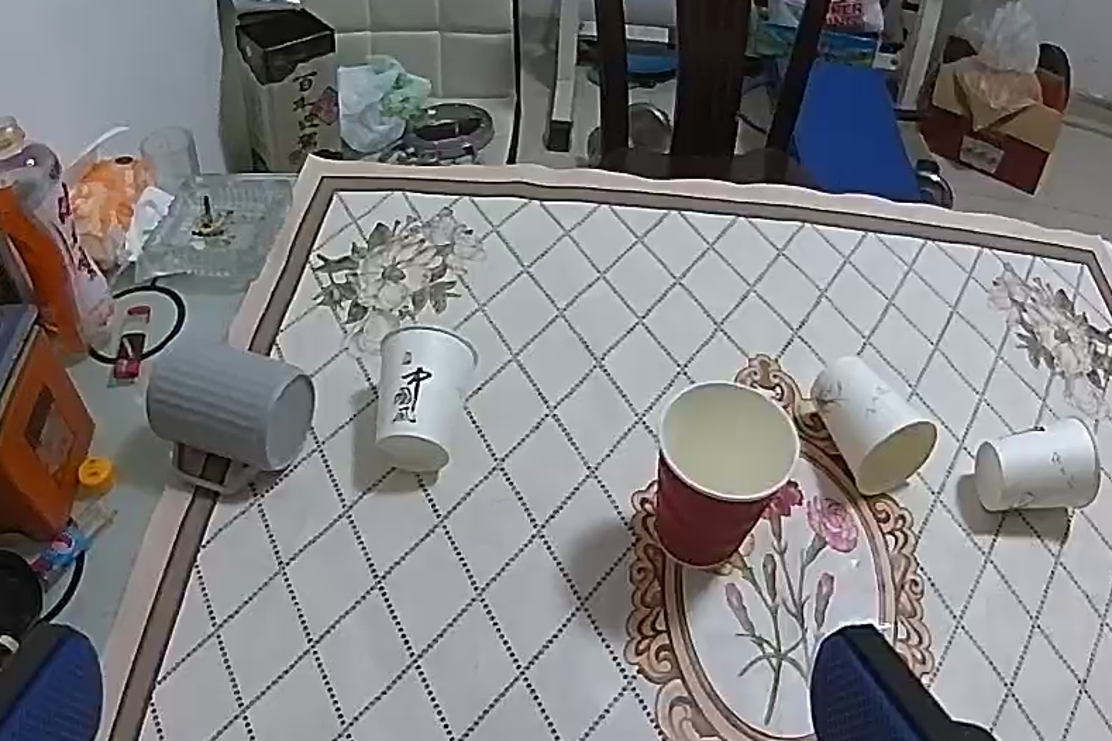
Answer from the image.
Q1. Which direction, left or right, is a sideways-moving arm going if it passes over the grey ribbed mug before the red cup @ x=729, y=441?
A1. right

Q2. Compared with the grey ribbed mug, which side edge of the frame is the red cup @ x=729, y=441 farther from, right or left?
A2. left

